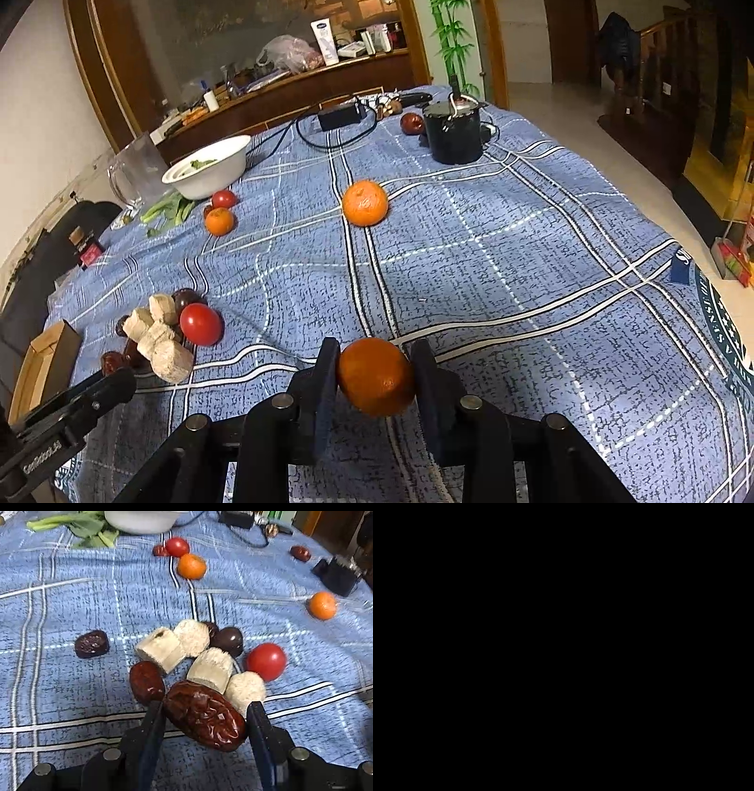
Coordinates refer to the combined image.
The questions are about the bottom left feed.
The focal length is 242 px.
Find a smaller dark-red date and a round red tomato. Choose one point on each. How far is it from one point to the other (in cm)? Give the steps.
Smaller dark-red date: at (147, 680), depth ≈ 14.5 cm
Round red tomato: at (266, 661), depth ≈ 17.1 cm
Offset across the image ≈ 8.1 cm
Depth offset = 17.1 - 14.5 = 2.6 cm
Distance = √(offset across the image² + depth offset²) = √(8.1² + 2.6²) = 8.5 cm
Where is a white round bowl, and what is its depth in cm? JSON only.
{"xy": [142, 511], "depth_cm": 27.9}
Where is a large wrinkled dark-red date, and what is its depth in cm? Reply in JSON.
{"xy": [205, 719], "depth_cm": 10.6}
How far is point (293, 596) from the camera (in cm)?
29.9
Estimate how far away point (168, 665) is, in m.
0.154
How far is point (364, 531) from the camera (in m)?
2.271
